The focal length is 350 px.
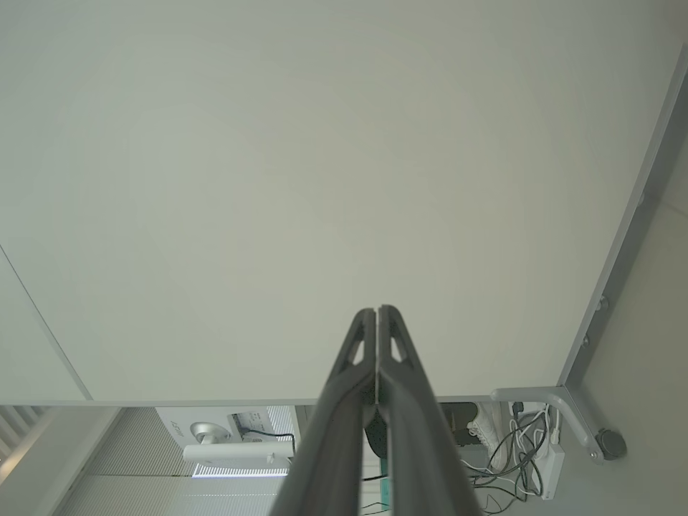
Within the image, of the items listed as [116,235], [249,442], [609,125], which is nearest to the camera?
[609,125]

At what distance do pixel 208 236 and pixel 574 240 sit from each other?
689mm

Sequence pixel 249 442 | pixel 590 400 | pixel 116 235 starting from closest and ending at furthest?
1. pixel 116 235
2. pixel 590 400
3. pixel 249 442

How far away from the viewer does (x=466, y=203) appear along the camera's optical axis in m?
0.621

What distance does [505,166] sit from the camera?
589mm

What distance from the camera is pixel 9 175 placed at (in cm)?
63.0

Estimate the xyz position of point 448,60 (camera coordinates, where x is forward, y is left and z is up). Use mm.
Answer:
(528, -155, 291)

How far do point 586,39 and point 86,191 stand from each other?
833 mm

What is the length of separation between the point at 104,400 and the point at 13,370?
209mm

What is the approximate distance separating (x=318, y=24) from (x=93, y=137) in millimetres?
394

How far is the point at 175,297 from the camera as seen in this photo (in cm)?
73.9

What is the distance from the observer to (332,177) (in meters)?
0.613

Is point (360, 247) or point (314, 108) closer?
point (314, 108)

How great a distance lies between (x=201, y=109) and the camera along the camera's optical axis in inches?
22.63

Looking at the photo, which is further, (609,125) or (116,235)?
(116,235)

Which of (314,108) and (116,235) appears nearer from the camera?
(314,108)

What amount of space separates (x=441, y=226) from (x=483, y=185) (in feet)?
0.327

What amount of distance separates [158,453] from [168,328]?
7.806ft

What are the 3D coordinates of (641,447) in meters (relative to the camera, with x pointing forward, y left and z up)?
(0.626, -0.608, -0.387)

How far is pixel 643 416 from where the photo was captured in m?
0.624

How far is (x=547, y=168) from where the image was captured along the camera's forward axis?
0.585m

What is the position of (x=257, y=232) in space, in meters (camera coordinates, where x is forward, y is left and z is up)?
(0.665, 0.156, 0.045)

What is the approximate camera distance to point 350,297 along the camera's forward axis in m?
0.722
